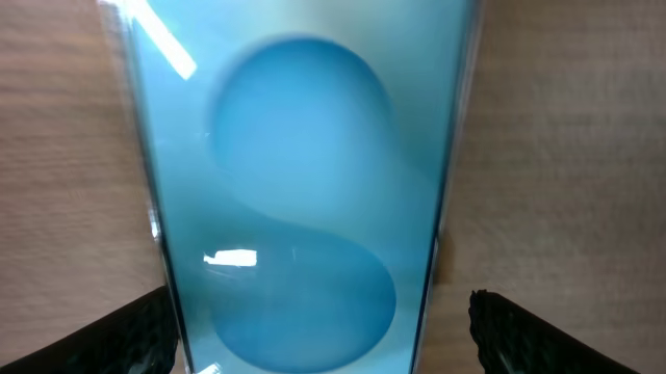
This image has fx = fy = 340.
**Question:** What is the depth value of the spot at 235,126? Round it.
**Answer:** 8 cm

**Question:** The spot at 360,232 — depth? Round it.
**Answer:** 9 cm

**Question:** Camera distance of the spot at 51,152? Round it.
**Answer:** 8 cm

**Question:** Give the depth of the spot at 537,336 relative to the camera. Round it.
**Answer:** 7 cm

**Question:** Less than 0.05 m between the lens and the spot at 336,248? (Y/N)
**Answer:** N

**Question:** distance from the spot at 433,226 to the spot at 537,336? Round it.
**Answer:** 4 cm

